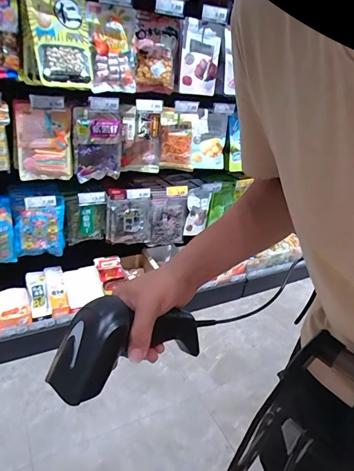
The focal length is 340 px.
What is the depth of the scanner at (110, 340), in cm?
36.7
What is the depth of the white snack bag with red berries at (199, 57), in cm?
123.9
